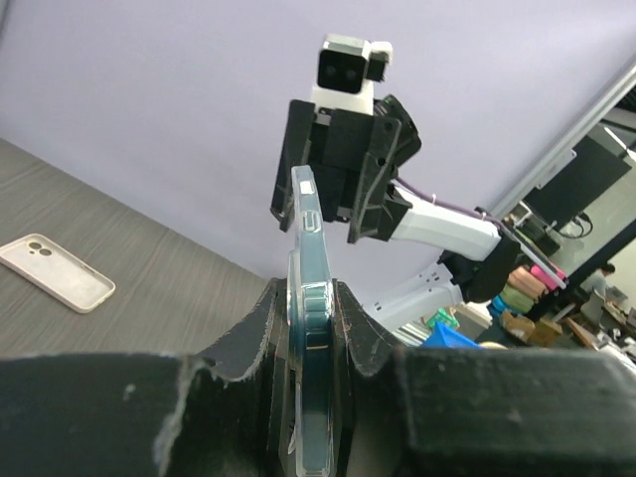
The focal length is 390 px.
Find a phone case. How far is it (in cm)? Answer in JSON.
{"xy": [34, 255], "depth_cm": 56.5}
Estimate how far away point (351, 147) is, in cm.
34.3
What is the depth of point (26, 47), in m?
0.697
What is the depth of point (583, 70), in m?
0.738
